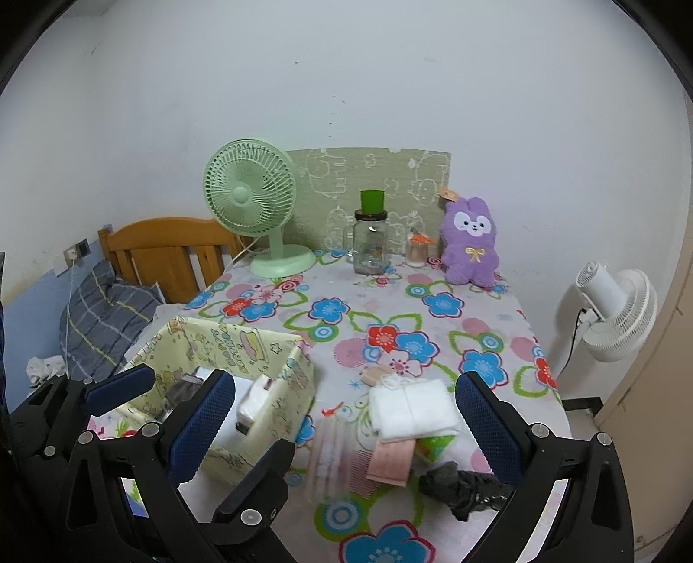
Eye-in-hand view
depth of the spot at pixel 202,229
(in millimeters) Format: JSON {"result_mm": 769}
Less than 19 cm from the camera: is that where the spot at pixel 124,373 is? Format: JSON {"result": true}
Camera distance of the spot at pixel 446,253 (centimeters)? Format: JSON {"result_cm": 57.5}
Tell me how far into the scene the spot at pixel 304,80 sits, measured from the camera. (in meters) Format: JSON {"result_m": 0.516}
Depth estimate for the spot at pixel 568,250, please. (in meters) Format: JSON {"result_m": 0.574}
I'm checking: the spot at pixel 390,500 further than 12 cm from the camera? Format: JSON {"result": true}
